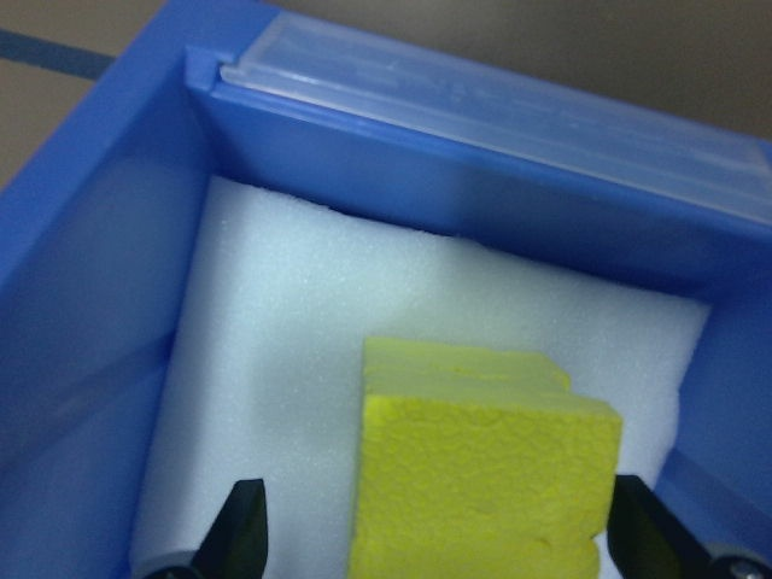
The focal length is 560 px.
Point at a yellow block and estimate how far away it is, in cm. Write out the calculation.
Location: (486, 473)
Edges: (361, 458), (613, 476)
Size in pixels = √((613 - 361)² + (476 - 458)²) = 253 px
Real size ≈ 5.7 cm
Depth = focal length · real size / size in pixels = 560 · 5.7 / 253 = 12.6 cm
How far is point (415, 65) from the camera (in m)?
0.156
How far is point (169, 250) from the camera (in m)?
0.157
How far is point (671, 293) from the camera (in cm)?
19.0
